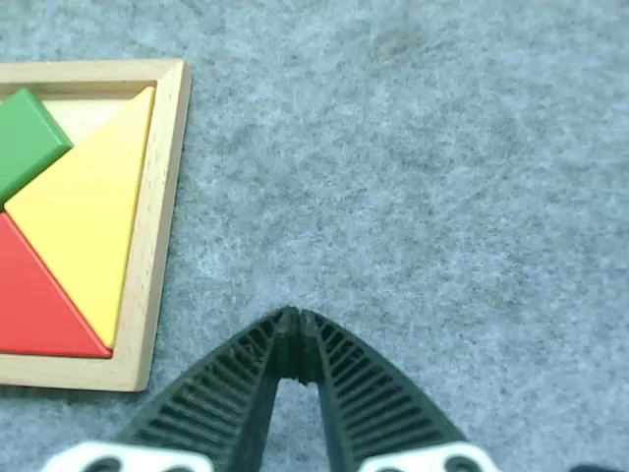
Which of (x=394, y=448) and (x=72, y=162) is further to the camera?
(x=72, y=162)

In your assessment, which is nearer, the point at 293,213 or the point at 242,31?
the point at 293,213

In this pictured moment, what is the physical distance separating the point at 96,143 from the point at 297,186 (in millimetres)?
74

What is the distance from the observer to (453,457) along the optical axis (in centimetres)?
7.7

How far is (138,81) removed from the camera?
0.544ft

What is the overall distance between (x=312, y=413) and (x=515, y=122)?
0.389ft

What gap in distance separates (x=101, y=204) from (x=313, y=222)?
7.3cm

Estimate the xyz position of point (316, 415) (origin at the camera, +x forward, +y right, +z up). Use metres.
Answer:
(0.137, -0.003, -0.055)

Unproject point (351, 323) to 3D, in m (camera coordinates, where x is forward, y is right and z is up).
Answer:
(0.144, 0.008, -0.028)

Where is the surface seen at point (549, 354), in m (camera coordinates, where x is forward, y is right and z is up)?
(0.135, 0.068, -0.036)

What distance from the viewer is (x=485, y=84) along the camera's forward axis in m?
0.160

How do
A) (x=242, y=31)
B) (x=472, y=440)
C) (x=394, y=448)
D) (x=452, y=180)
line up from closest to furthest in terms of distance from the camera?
1. (x=394, y=448)
2. (x=472, y=440)
3. (x=452, y=180)
4. (x=242, y=31)

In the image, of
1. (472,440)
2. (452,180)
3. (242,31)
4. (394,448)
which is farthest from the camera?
(242,31)

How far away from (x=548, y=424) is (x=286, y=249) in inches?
3.77

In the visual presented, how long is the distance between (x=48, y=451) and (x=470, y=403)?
0.439ft

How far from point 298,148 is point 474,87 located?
6.7cm

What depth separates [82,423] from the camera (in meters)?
0.143

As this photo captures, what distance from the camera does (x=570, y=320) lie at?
13.7 cm

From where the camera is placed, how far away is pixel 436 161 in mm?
155

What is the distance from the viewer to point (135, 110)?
162 mm

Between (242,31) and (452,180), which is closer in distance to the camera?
(452,180)

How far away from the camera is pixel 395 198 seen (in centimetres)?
15.3

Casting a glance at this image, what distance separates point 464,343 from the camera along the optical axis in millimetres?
139
